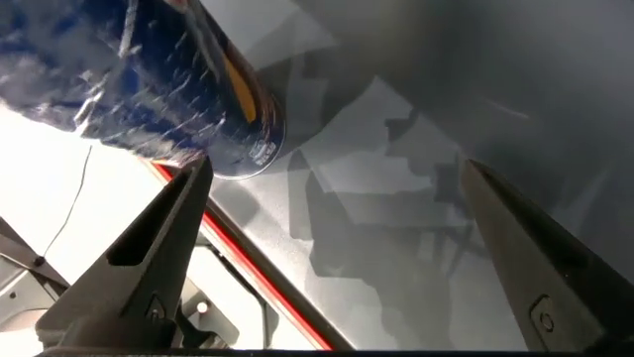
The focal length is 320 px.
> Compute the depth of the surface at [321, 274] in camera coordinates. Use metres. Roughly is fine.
0.22 m.
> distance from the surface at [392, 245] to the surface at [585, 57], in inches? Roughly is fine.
8 in.
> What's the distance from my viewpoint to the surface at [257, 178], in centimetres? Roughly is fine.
23 cm.
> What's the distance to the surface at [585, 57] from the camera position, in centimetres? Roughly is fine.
23 cm.
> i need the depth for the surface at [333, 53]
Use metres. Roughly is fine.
0.24 m.
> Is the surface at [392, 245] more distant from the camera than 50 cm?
No.
